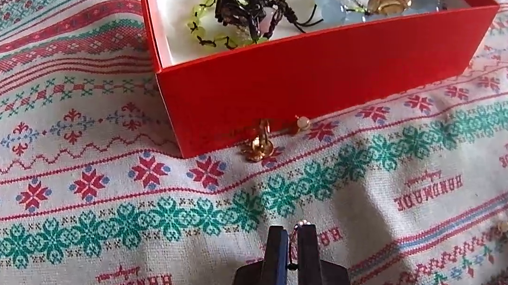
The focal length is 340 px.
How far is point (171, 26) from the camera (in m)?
0.15
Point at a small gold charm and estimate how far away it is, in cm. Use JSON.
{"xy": [258, 148], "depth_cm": 15.9}
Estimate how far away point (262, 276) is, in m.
0.09
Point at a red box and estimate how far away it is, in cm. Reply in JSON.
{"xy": [217, 98], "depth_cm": 13.2}
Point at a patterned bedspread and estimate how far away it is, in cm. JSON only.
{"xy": [66, 218], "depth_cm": 11.7}
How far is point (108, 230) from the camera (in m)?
0.12
